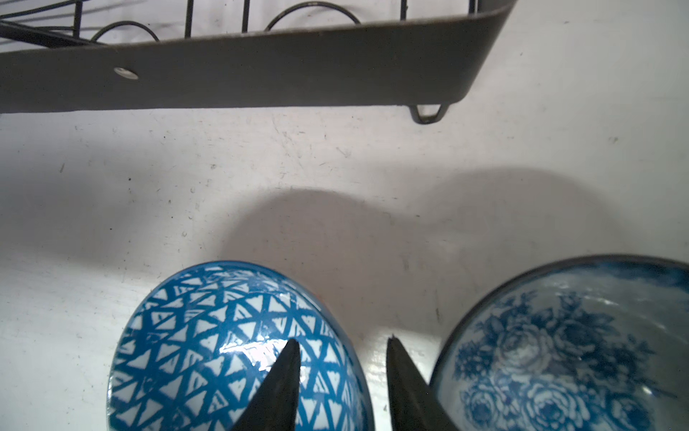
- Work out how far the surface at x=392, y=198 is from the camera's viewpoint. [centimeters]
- Roughly 14.0 cm
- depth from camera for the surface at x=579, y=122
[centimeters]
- Roughly 12.4 cm
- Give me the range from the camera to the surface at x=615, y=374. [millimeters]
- Roughly 109 mm
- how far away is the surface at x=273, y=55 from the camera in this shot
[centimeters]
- Roughly 9.0 cm
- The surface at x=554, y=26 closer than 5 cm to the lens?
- No
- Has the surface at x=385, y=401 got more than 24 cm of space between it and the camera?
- No
